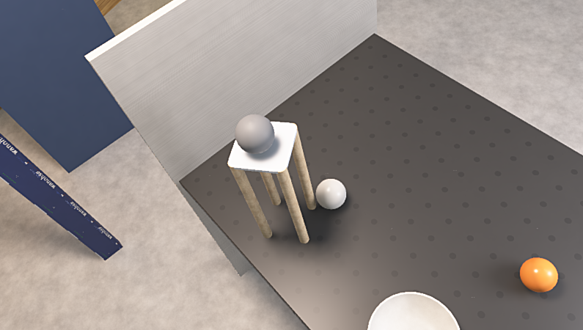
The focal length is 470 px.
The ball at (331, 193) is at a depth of 99.8 centimetres.
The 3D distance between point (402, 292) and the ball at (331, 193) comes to 24.7 centimetres.
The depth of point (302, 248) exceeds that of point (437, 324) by 14.0 centimetres.
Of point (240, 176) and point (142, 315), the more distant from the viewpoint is point (142, 315).
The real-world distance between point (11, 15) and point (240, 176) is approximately 122.5 centimetres.
